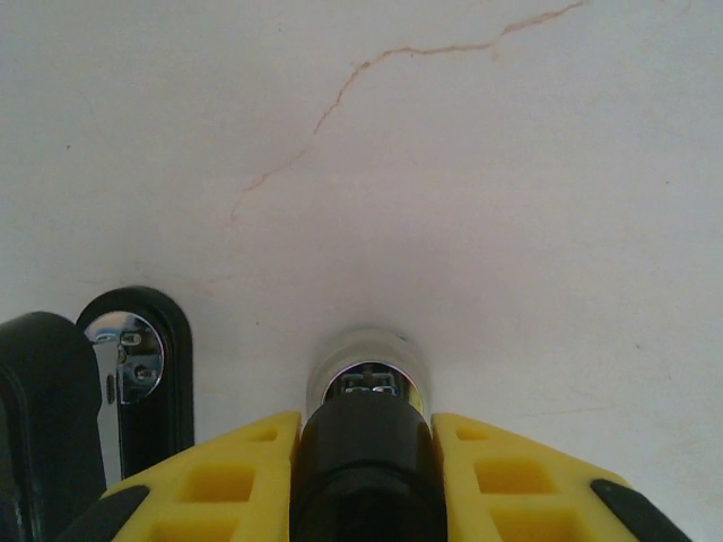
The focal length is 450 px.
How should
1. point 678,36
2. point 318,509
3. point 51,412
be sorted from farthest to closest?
point 678,36
point 51,412
point 318,509

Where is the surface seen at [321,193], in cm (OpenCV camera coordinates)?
(-1.3, -2.4, 13.9)

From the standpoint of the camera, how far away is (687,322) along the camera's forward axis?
13.0cm

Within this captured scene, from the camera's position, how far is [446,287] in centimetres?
13.6

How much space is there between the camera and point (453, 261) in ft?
0.445

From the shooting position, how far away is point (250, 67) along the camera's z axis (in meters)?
0.141

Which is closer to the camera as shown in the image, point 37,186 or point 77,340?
point 77,340

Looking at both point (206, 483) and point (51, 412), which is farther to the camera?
point (51, 412)

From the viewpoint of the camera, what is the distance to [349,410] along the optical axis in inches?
3.24

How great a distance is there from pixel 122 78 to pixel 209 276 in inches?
2.81

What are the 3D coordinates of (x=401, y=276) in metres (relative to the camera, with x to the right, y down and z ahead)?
(0.012, 0.002, 0.137)

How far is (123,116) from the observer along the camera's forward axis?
5.69 inches

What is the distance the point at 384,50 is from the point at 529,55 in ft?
0.144

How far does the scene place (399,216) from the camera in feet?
0.449

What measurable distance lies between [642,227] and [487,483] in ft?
0.325

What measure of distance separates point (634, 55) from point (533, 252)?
6.6cm

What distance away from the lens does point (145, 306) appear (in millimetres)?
134

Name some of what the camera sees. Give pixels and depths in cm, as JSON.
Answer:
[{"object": "stapler", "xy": [166, 407], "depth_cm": 13.4}]
